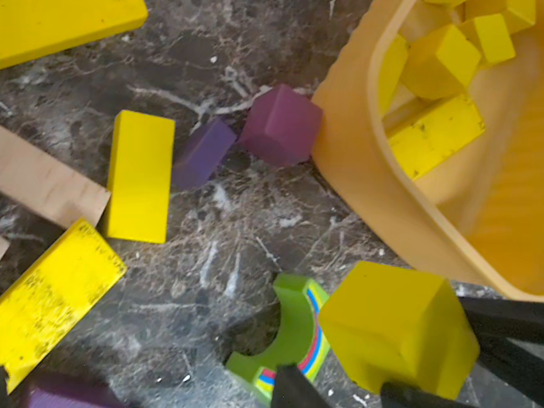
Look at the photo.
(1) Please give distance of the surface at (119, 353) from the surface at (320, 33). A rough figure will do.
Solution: 224 millimetres.
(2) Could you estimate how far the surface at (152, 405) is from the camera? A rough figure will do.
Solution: 219 millimetres.
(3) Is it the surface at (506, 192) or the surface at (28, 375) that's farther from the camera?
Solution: The surface at (506, 192).
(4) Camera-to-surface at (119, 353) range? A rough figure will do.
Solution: 211 millimetres.
